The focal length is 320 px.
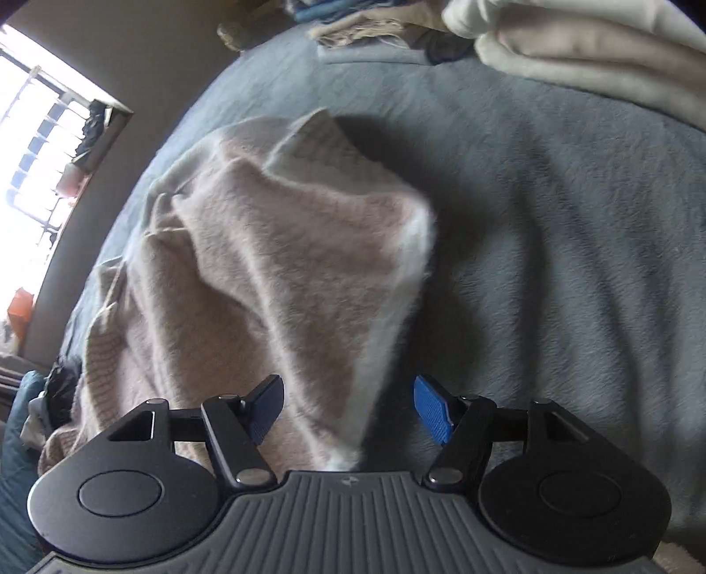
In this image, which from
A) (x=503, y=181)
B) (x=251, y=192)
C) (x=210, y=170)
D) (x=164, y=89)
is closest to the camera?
(x=503, y=181)

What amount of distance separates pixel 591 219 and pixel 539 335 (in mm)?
80

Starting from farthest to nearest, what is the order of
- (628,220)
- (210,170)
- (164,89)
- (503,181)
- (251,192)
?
(164,89) → (210,170) → (251,192) → (503,181) → (628,220)

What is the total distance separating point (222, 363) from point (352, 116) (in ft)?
0.884

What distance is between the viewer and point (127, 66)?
0.940 metres

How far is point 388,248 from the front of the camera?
19.3 cm

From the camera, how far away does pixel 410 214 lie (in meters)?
0.188

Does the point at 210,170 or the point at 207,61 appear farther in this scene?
the point at 207,61

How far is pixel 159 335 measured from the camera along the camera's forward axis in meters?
0.255

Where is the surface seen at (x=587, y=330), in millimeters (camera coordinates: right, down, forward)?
(124, 15, 140)

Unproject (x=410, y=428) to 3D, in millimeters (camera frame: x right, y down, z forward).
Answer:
(33, 69, 170)

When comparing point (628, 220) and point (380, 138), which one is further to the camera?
point (380, 138)

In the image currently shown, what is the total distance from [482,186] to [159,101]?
1610 mm

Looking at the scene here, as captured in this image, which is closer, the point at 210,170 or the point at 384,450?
the point at 384,450

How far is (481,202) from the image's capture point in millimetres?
196

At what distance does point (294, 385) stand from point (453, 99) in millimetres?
264

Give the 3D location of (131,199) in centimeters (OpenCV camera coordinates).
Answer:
(-61.2, -28.6, 74.4)

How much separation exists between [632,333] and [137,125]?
5.686ft

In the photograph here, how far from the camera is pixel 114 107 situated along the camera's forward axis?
3.579 ft

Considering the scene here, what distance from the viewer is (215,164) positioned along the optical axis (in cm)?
34.6

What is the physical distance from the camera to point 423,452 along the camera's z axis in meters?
0.161

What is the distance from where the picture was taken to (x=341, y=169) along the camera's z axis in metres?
0.230

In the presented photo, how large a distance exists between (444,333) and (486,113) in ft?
0.597
